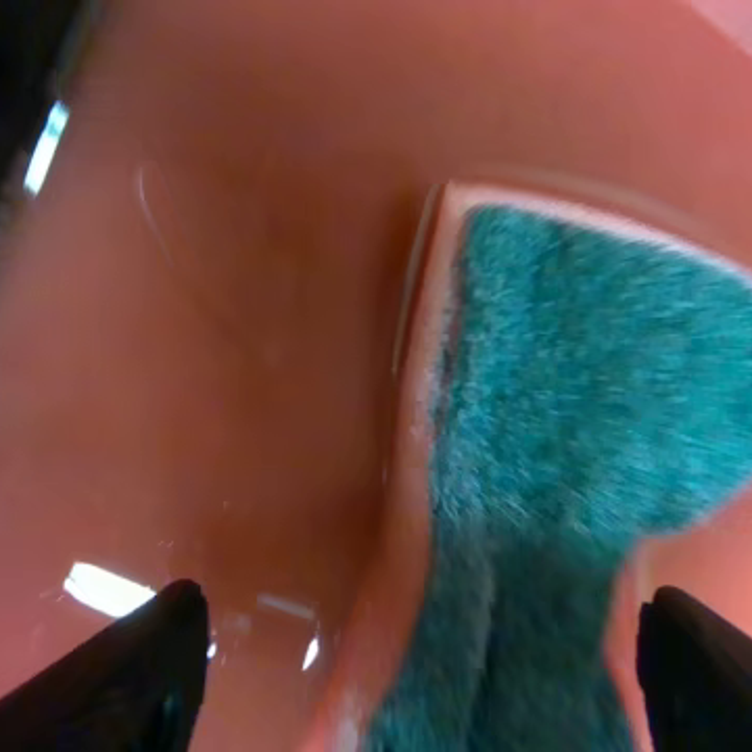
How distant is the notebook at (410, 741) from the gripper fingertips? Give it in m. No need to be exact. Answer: notebook not visible
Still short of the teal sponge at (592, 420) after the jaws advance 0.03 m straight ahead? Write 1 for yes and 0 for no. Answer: 0
